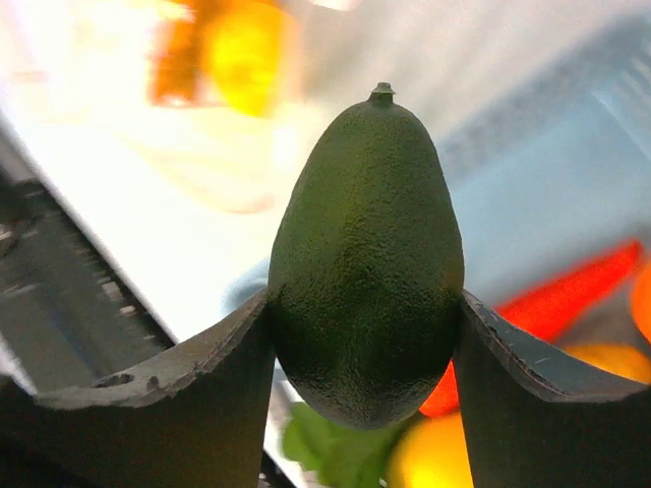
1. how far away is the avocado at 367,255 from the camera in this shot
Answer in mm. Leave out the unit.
108
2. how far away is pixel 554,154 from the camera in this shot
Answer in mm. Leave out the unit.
291
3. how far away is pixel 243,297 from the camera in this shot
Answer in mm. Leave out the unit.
360
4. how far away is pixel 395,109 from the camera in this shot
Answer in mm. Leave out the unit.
122
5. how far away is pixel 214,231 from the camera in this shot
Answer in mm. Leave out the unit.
375
